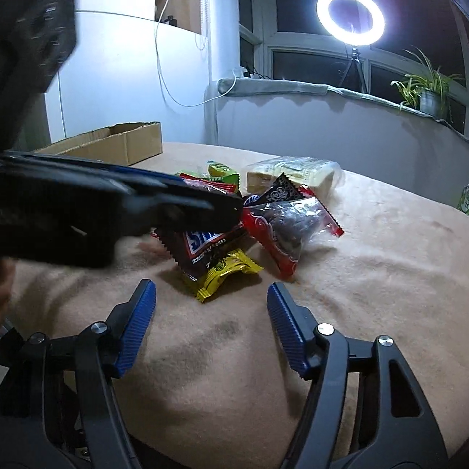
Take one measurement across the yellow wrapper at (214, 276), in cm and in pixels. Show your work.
Actual size ≈ 4.2 cm
Edges: (192, 289), (249, 258)
Apparent size = √((249 - 192)² + (289 - 258)²) = 65 px
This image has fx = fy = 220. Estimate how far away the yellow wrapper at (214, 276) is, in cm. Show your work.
Distance = focal length × actual size / apparent size = 220 × 4.2 / 65 = 14.2 cm
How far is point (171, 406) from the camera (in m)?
0.074
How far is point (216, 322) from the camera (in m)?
0.113
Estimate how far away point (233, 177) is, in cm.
22.2
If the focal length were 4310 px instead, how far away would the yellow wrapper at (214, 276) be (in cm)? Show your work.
Distance = focal length × actual size / apparent size = 4310 × 4.2 / 65 = 278.5 cm
